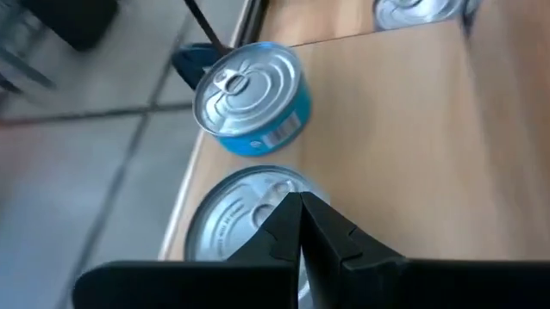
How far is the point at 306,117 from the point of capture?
0.647 feet

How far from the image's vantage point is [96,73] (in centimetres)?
232.2

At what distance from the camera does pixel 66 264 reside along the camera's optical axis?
1.444 m

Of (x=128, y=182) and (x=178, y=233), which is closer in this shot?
(x=178, y=233)

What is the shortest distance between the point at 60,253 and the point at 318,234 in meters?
1.912

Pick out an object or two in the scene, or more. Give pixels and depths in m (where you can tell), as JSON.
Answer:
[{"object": "blue-sided tin", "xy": [250, 98], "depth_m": 0.189}, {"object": "silver tin", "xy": [236, 219]}]

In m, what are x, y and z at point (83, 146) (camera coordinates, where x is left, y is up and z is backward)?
(1.306, 0.053, -1.895)

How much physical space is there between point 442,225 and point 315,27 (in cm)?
24.9

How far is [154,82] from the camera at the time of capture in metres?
1.946

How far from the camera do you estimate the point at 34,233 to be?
5.414ft

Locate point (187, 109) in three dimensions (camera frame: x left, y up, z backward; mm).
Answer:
(524, 268, -1678)

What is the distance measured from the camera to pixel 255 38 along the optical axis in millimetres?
333

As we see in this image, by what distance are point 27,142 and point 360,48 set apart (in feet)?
9.369

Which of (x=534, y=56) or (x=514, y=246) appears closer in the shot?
(x=514, y=246)

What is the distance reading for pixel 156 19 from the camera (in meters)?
2.383

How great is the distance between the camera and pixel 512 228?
6.53 inches

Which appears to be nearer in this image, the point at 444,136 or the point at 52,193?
the point at 444,136

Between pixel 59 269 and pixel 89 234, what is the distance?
0.718ft
